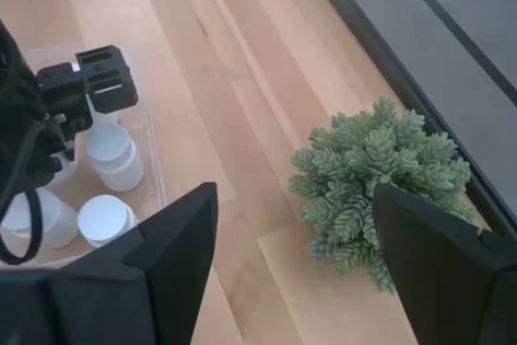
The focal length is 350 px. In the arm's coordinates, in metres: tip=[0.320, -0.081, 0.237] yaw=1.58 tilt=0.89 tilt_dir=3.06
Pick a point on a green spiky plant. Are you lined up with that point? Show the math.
Green spiky plant: pixel (357, 159)
Spot straight below the gripper: (243, 301)
Offset right in the picture ≈ 0.075 m
Offset up in the picture ≈ 0.084 m
Picture right, in the arm's axes = (cos(yaw), sin(yaw)) = (cos(1.58), sin(1.58)) = (-0.009, 1.000)
Picture up, in the arm's axes = (-sin(yaw), cos(yaw)) = (-1.000, -0.009)
Move = offset right × picture right + offset up × picture up = 0.075 × (-0.009, 1.000) + 0.084 × (-1.000, -0.009) = (-0.085, 0.074) m
Target = tip + move = (0.320, -0.081) + (-0.085, 0.074) = (0.235, -0.007) m
Length of the move = √((-0.085)² + 0.074²) = 0.113 m
Lined up (within 0.02 m)? 0.113 ≥ 0.02, so no
